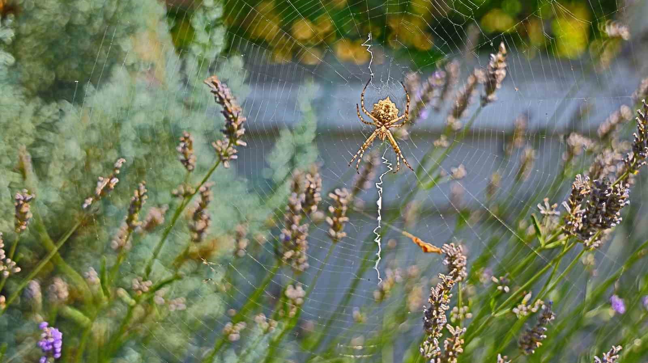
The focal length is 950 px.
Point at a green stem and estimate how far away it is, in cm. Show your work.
Pixel: (175, 219)
Opposite edges: (144, 275), (231, 142)
Apparent size = sqrt((231 - 144)^2 + (275 - 142)^2) = 159 px
Physical size: about 7.5 cm
Distance from the camera = focal length * physical size / apparent size = 950 * 7.5 / 159 = 44.8 cm
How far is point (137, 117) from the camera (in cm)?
62.1
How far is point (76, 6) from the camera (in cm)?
61.9
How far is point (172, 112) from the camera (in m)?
0.648
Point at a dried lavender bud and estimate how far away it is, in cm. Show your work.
Pixel: (442, 299)
Opposite edges: (425, 357), (457, 246)
Apparent size = sqrt((457 - 425)^2 + (357 - 246)^2) = 116 px
Physical size: about 5.0 cm
Distance from the camera = focal length * physical size / apparent size = 950 * 5.0 / 116 = 40.9 cm
